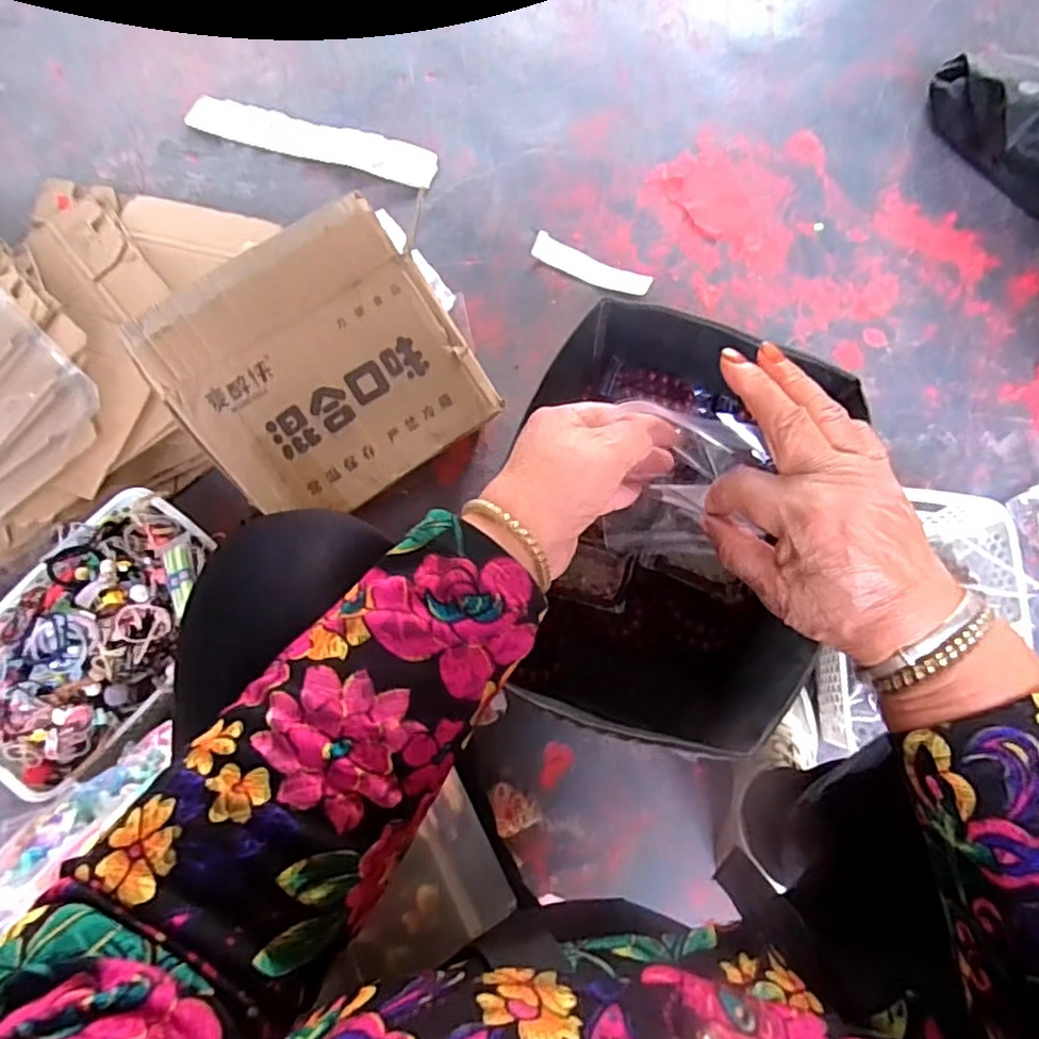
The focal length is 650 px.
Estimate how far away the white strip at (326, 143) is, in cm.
97.0
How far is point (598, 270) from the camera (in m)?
0.906
